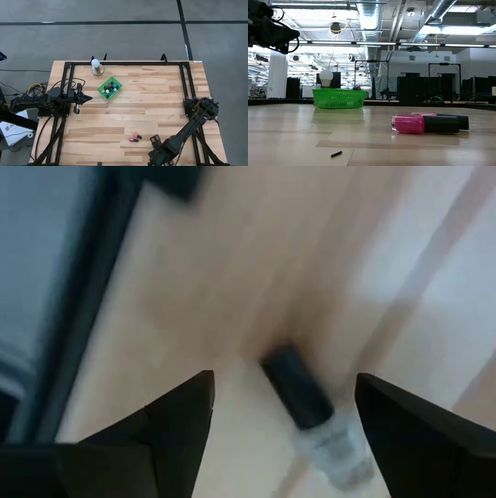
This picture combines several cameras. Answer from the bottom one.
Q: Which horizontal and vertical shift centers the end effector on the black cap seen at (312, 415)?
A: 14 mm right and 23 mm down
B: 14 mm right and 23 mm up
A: A
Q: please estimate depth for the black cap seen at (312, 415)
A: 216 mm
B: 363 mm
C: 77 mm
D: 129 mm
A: D
